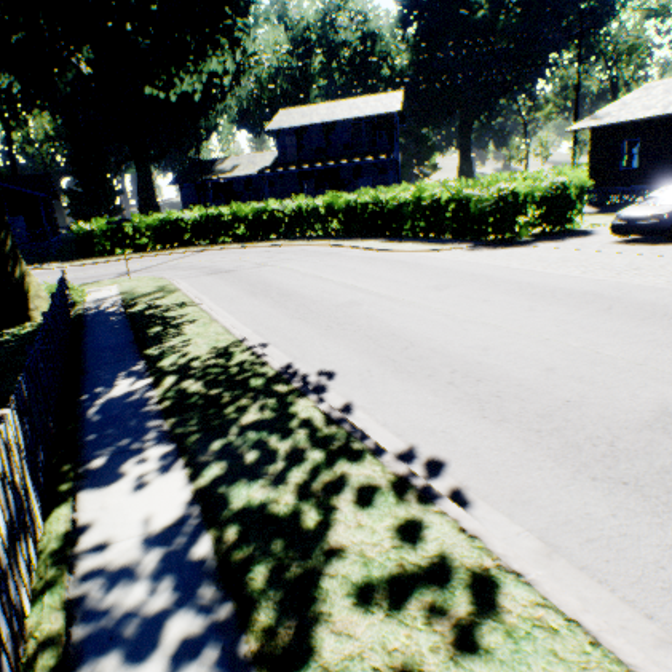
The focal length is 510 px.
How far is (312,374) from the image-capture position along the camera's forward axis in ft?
27.6

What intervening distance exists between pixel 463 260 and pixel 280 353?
10108 millimetres

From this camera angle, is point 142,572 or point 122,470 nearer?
point 142,572

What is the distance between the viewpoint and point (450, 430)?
20.6ft

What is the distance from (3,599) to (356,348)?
7.10 metres

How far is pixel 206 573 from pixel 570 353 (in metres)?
6.71

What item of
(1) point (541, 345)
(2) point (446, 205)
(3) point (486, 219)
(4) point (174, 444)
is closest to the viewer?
(4) point (174, 444)

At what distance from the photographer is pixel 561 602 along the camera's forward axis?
3582 mm

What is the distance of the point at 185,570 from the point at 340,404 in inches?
141

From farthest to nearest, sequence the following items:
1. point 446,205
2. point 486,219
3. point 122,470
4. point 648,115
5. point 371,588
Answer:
point 648,115 → point 446,205 → point 486,219 → point 122,470 → point 371,588

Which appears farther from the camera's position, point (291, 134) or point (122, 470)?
point (291, 134)

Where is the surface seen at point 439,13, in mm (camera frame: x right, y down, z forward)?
(12882, -41486, 69011)

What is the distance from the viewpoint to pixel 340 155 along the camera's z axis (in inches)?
1769

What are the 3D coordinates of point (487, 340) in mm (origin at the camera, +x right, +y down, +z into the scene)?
(2605, 92, 9400)

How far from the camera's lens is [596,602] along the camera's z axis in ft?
12.2

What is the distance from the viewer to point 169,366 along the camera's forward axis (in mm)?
8920

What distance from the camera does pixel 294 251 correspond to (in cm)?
2507

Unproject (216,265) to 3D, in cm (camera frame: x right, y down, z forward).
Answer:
(-542, -314, 2242)

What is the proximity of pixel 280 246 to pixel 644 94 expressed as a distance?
902 inches

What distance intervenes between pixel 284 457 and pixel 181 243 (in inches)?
1177

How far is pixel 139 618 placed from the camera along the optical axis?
3.48m

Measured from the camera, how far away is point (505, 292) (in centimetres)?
1281

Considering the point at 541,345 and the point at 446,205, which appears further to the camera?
the point at 446,205
